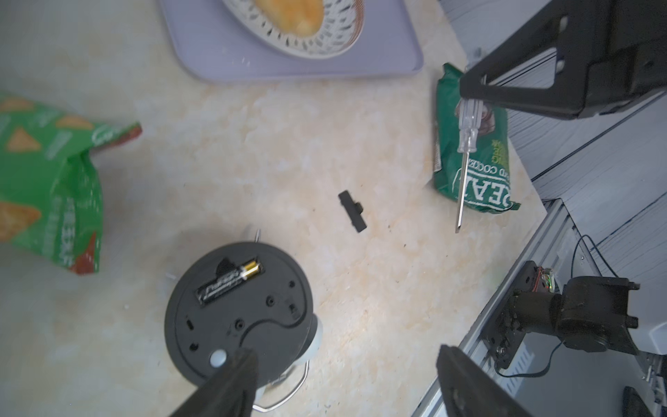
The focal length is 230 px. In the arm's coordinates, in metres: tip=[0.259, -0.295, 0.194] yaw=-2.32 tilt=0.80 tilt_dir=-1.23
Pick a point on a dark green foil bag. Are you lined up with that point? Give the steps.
Dark green foil bag: at (487, 187)
Where the gripper would land if lowered vertically: (279, 310)
Gap right in the image ≈ 0.330 m
Gap up in the image ≈ 0.161 m
Image right, in the arm's axes = (cos(yaw), sin(yaw)) = (cos(-2.32), sin(-2.32)) = (-0.681, -0.732)
Image up, in the arm's axes = (-sin(yaw), cos(yaw)) = (0.732, -0.681)
Move = gap right × image right + gap up × image up = 0.330 × (-0.681, -0.732) + 0.161 × (0.732, -0.681) = (-0.107, -0.351) m
Goal = tip + move = (0.259, -0.295) + (-0.107, -0.351) = (0.152, -0.646) m
Distance to move = √((-0.107)² + (-0.351)²) = 0.367 m
Lined up (within 0.02 m)? 0.367 ≥ 0.02, so no
